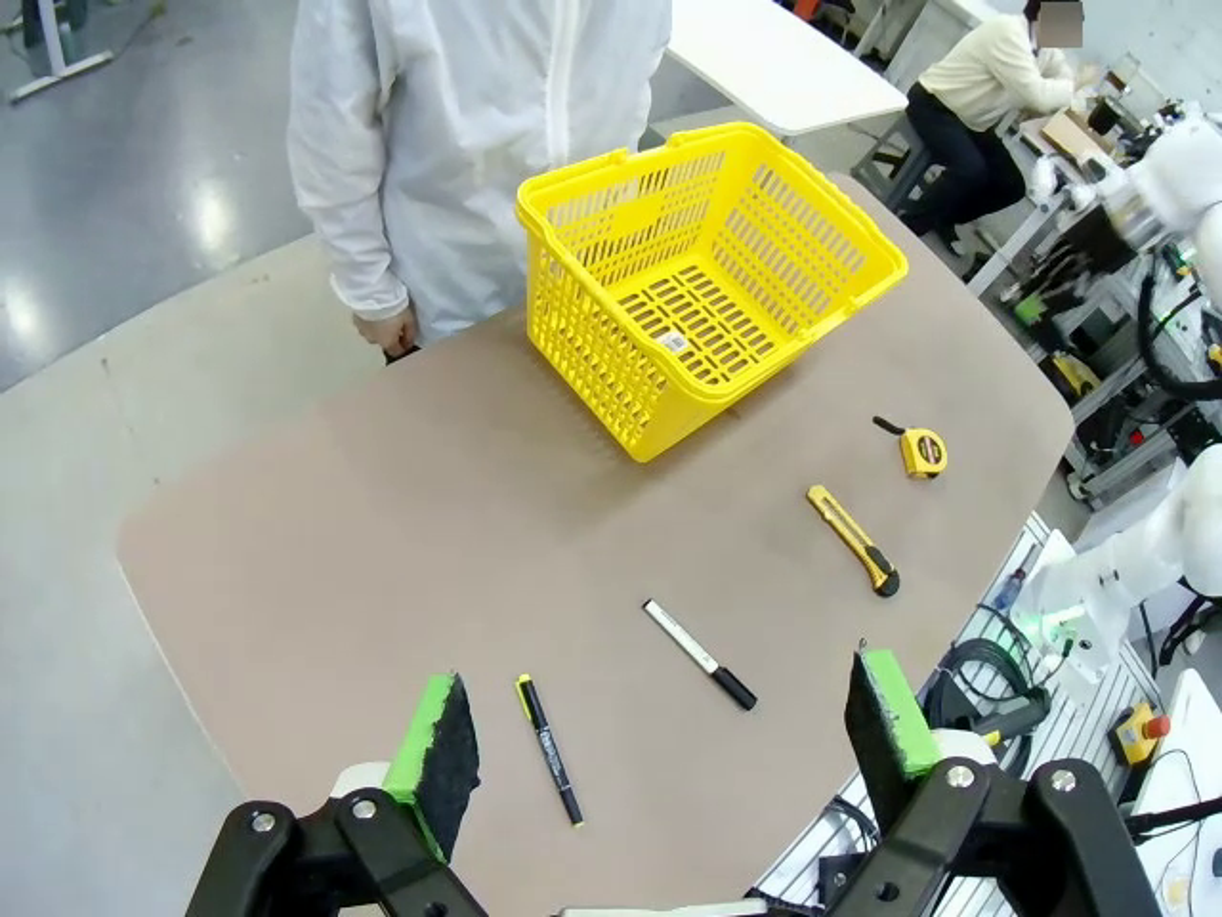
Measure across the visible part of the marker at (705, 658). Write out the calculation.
Physical size ≈ 13.7 cm
Edge pixels: (647, 601), (753, 706)
Apparent size = √((753 − 647)² + (706 − 601)²) = 149 px
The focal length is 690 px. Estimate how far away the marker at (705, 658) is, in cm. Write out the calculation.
Depth = focal length × physical size / apparent size = 690 × 13.7 / 149 = 63.4 cm
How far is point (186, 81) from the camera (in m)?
2.043
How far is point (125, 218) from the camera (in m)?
1.696
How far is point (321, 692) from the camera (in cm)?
50.6
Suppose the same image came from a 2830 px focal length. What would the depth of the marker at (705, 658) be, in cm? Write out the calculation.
Depth = focal length × physical size / apparent size = 2830 × 13.7 / 149 = 260.2 cm
